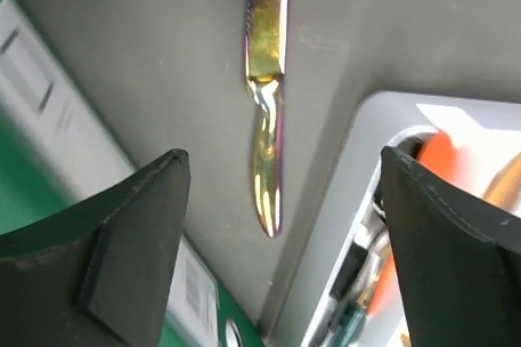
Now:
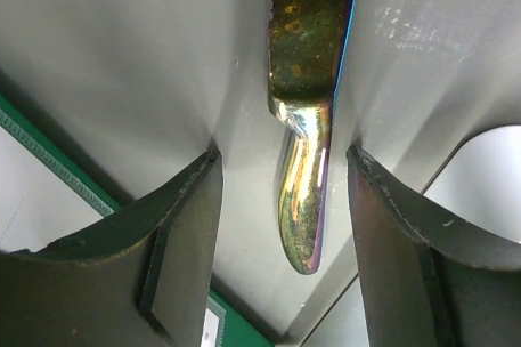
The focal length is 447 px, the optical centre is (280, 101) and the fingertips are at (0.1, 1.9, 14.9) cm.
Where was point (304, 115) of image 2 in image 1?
[267, 93]
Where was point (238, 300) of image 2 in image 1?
[223, 275]
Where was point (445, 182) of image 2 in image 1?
[352, 134]
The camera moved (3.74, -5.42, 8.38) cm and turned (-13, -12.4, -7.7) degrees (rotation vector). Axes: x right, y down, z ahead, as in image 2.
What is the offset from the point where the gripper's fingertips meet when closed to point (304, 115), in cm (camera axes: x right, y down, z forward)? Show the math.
Same point in image 1: (267, 93)
Lens distortion: small
With the camera's turn undone = (267, 93) rotated by (13, 12.4, 7.7) degrees = (374, -7)
Disparity in y = -7 - 115 = -122 px
Pixels from centre = -7 - 101 = -108 px
Depth = (focal length × move down - pixels from centre × move ahead) / disparity = (447 × (-5.42) - (-108) × 8.38) / (-122) = (-2422.74 - (-905.04)) / (-122) = -1517.7 / (-122) = 12.4 cm
Right of the camera = (x - centre x) × depth / focal length = (304 - 280) × 12.4 / 447 = 0.7 cm
Down from the camera = (y - centre y) × depth / focal length = (115 - 101) × 12.4 / 447 = 0.4 cm
From the fingertips = (right, down, depth) - fingertips = (0.7, 0.4, 12.4) - (0.1, 1.9, 14.9) = (0.6, -1.5, -2.5) cm
Is that point where the fingertips would close? no
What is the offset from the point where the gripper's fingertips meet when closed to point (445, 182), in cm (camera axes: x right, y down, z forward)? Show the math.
Same point in image 1: (352, 134)
Lens distortion: small
With the camera's turn undone = (352, 134) rotated by (13, 12.4, 7.7) degrees = (459, 48)
Disparity in y = 48 - 182 = -134 px
Pixels from centre = 48 - 101 = -53 px
Depth = (focal length × move down - pixels from centre × move ahead) / disparity = (447 × (-5.42) - (-53) × 8.38) / (-134) = (-2422.74 - (-444.14)) / (-134) = -1978.6 / (-134) = 14.8 cm
Right of the camera = (x - centre x) × depth / focal length = (445 - 280) × 14.8 / 447 = 5.5 cm
Down from the camera = (y - centre y) × depth / focal length = (182 - 101) × 14.8 / 447 = 2.7 cm
From the fingertips = (right, down, depth) - fingertips = (5.5, 2.7, 14.8) - (0.1, 1.9, 14.9) = (5.4, 0.8, -0.1) cm
Is that point where the fingertips would close? no
